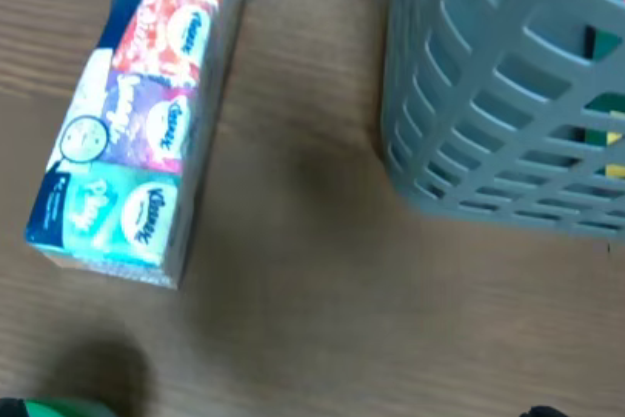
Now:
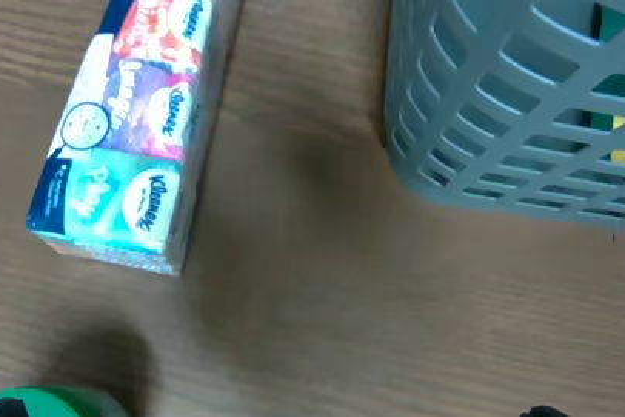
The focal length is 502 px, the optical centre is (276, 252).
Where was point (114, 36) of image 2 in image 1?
[113, 50]
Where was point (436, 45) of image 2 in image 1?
[431, 62]
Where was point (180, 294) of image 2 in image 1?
[178, 306]
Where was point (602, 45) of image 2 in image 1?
[593, 64]
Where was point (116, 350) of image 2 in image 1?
[113, 362]
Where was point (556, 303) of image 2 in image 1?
[553, 315]
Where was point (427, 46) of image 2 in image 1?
[422, 63]
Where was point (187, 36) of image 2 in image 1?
[185, 51]
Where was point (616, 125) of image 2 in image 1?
[609, 141]
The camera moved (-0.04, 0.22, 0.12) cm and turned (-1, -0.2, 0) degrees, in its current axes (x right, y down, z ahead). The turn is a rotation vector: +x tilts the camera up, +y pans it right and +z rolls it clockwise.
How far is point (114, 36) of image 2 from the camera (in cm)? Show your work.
Match in image 1: (113, 50)
Lens distortion: small
Without the rotation = (113, 50) rotated by (1, 0.2, 0) degrees = (114, 40)
Shift in y = 40 - 36 = 4 px, too small to triangulate
Depth by eye ≈ 27.7 cm
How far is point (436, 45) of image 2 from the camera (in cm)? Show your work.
Match in image 1: (431, 62)
Lens distortion: small
Without the rotation = (431, 62) rotated by (1, 0.2, 0) degrees = (434, 52)
Shift in y = 52 - 45 = 7 px, too small to triangulate
Depth by eye ≈ 19.5 cm
